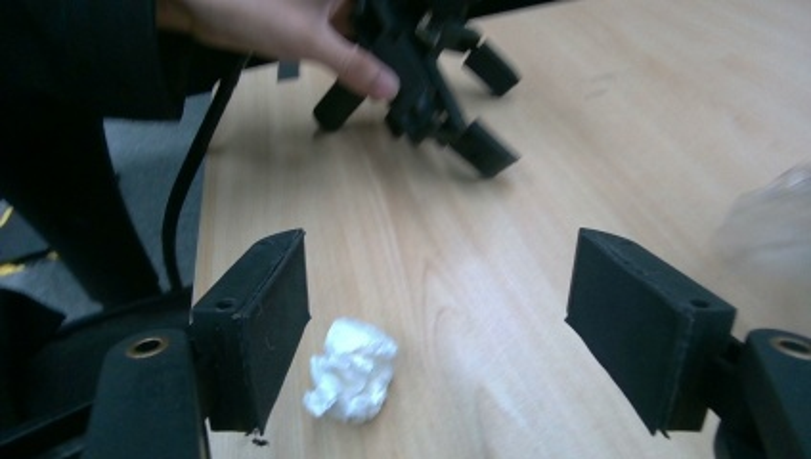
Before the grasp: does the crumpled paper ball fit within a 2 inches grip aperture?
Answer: yes
